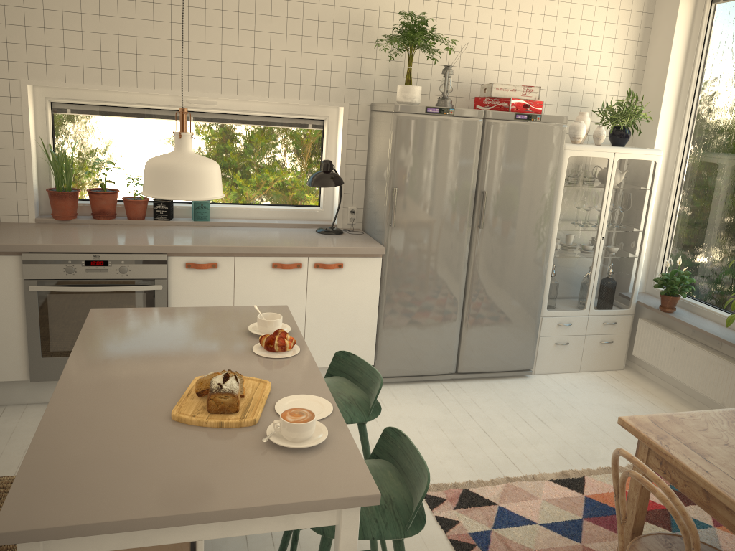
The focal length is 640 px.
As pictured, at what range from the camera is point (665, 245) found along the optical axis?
15.2ft

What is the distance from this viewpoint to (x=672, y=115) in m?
4.47

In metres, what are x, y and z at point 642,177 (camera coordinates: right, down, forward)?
(1.85, -0.63, 4.28)

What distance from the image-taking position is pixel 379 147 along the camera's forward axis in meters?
3.94

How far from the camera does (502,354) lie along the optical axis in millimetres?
4264

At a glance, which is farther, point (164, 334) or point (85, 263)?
point (85, 263)

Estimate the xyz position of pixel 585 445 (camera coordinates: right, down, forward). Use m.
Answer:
(1.20, 0.97, 3.51)

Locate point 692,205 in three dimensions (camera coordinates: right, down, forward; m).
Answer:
(2.24, -0.45, 4.39)

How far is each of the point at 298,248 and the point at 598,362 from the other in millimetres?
2390

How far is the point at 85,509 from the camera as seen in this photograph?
132 cm

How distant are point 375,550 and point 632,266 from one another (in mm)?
3095

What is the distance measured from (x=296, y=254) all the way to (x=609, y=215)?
7.04ft

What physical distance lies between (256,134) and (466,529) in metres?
2.71

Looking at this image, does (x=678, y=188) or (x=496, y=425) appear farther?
(x=678, y=188)

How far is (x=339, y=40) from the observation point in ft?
13.0

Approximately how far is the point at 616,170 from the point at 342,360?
260 centimetres

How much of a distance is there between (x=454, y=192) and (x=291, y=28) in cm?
141

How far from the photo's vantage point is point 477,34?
4.20 m

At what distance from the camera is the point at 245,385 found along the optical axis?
1.92 meters

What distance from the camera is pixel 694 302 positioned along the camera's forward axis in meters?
4.35

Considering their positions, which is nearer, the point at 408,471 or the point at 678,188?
the point at 408,471

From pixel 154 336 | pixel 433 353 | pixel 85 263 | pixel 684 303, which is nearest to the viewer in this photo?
pixel 154 336

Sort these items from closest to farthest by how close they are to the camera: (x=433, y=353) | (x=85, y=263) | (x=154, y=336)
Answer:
(x=154, y=336) → (x=85, y=263) → (x=433, y=353)
